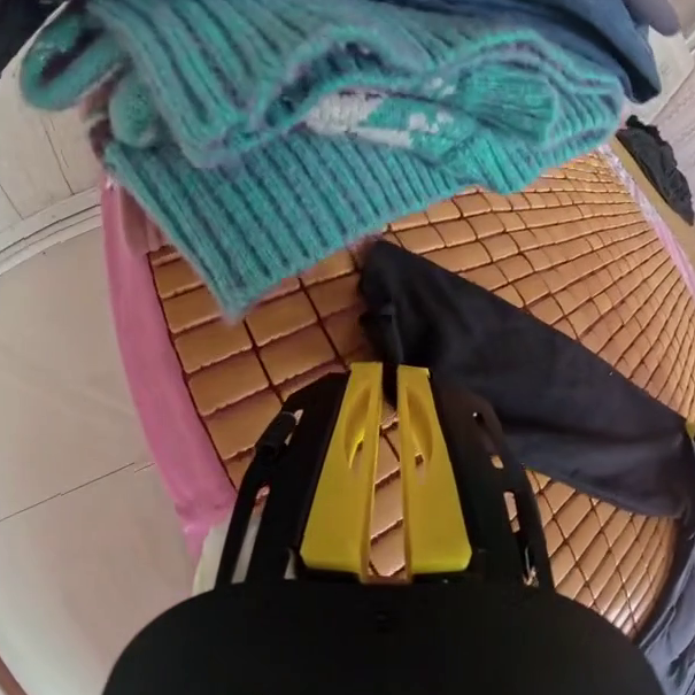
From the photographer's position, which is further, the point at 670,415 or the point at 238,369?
the point at 670,415

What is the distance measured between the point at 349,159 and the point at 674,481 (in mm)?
500

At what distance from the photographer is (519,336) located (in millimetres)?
250

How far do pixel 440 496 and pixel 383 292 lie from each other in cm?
18.1

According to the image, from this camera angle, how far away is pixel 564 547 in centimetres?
19.6

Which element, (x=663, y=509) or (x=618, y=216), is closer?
(x=663, y=509)

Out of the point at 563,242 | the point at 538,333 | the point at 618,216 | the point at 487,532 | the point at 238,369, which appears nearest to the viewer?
the point at 487,532

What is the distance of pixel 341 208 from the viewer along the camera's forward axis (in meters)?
0.14

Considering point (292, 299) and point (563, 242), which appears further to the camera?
point (563, 242)

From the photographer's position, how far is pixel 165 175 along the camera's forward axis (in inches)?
4.46

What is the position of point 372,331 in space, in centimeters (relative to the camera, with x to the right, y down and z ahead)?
(1.7, -1.1, 22.3)

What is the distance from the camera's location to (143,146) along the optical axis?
0.355 feet

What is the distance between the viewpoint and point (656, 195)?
715 mm

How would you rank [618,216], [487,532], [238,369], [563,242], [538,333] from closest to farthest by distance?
[487,532] < [238,369] < [538,333] < [563,242] < [618,216]

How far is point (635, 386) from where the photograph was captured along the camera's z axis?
0.920 feet

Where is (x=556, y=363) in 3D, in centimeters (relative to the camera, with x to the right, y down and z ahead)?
(18.7, 1.3, 25.0)

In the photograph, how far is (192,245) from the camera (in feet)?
0.39

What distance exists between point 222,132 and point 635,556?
45.8cm

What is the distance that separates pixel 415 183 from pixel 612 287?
38.6 cm

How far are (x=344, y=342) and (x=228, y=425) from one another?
9.1 centimetres

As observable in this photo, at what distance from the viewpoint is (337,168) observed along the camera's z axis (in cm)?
13.5

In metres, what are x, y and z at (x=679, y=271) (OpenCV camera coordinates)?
(0.820, -0.208, 0.519)

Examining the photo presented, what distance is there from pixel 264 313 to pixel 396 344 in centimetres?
9.1
